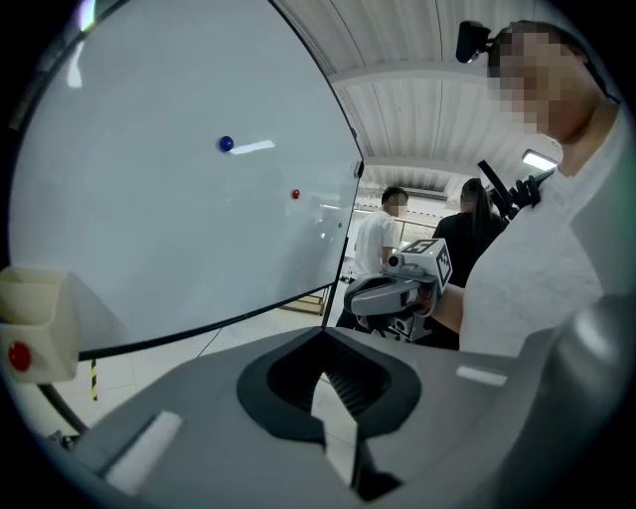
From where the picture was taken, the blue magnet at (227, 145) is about 9.3 inches away.
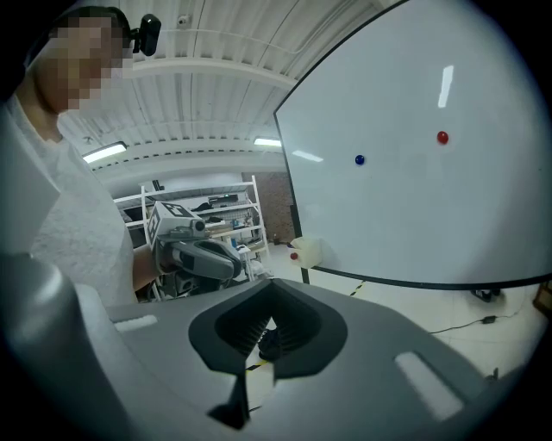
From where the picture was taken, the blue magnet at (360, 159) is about 14.0 inches away.
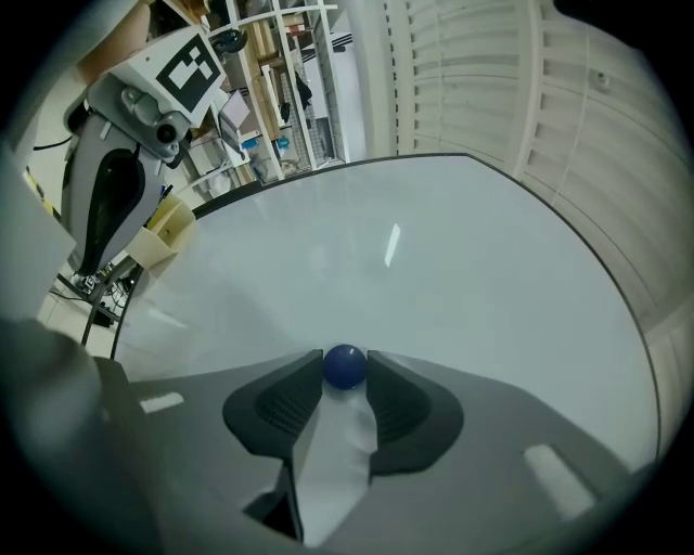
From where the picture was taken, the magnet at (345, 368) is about 3.8 inches away.
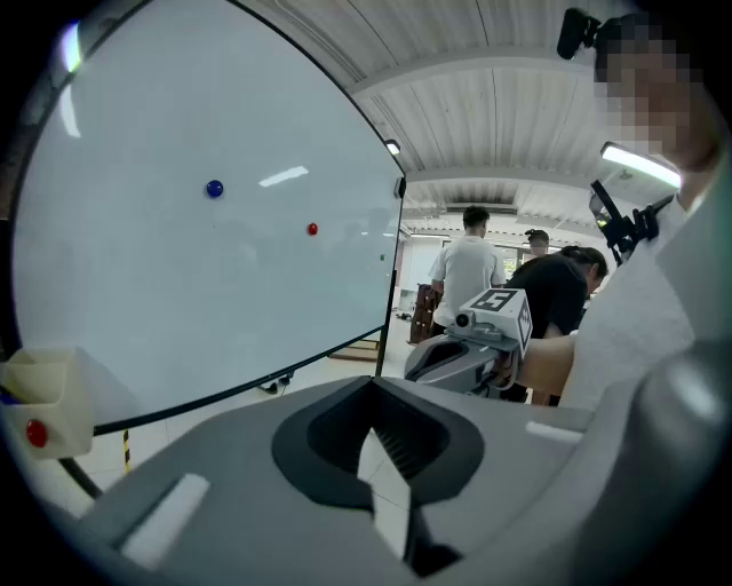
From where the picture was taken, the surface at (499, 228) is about 142.0 inches away.
